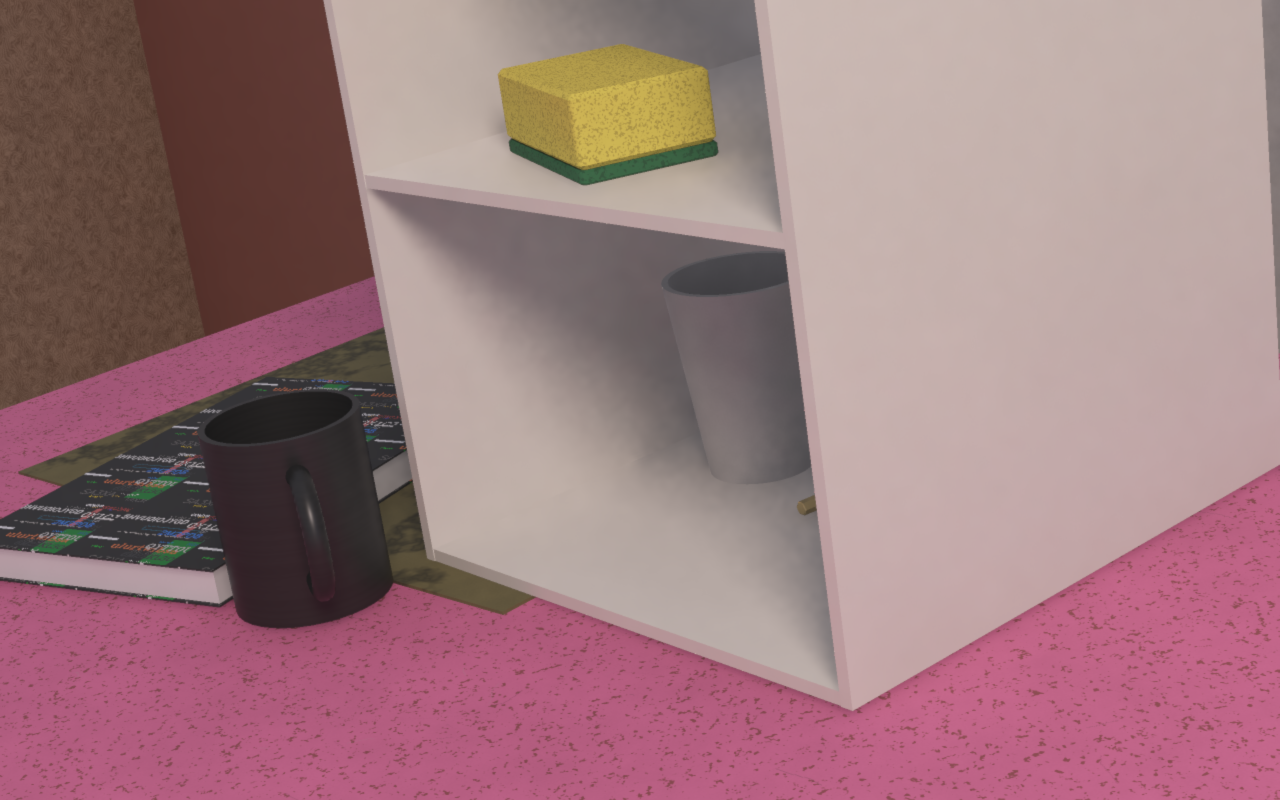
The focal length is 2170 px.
Would you say the surface at x=984, y=517 or the cup @ x=741, y=364 is farther from the camera? the cup @ x=741, y=364
What's the camera depth reading for the mug @ x=296, y=507? A rough figure will do. roughly 89 cm
How much greater is the camera distance to the surface at x=384, y=386 than to the sponge @ x=608, y=113? A rough figure will do. roughly 34 cm
The surface at x=31, y=496 is it farther from camera than the surface at x=169, y=159? Write 1 for yes and 0 for no. 0
Am I right that the surface at x=695, y=448 is closer to the camera than the surface at x=1052, y=210, or not? Write 1 for yes and 0 for no. 0
What's the distance from my viewpoint to the surface at x=1241, y=450? A rough figure will do. roughly 94 cm
Please determine how far apart the cup @ x=741, y=364 and the sponge @ x=608, y=113 are. A rough figure will do. roughly 17 cm
